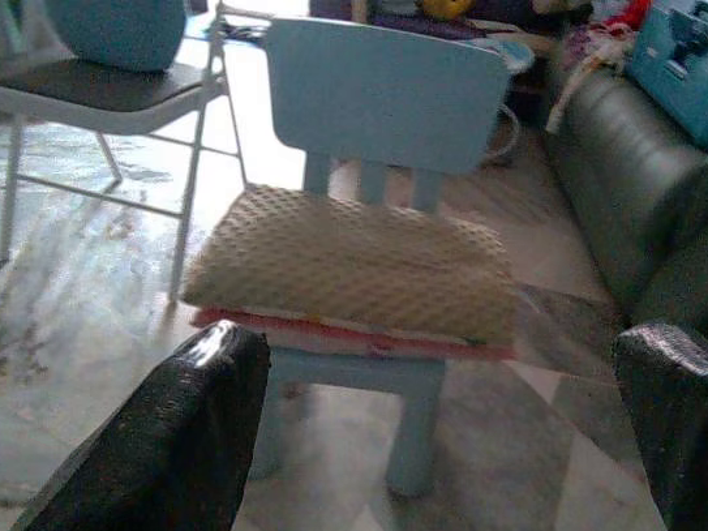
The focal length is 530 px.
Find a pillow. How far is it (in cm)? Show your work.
Location: (149, 29)
Edge pixels: (59, 35), (181, 35)
Span in pixels = 181 - 59 = 122 px
Real span ≈ 23.7 cm
Depth = focal length · real span / span in pixels = 530 · 23.7 / 122 = 103.0 cm
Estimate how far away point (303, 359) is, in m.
0.712
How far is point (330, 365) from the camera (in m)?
0.716
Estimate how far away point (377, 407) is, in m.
1.030
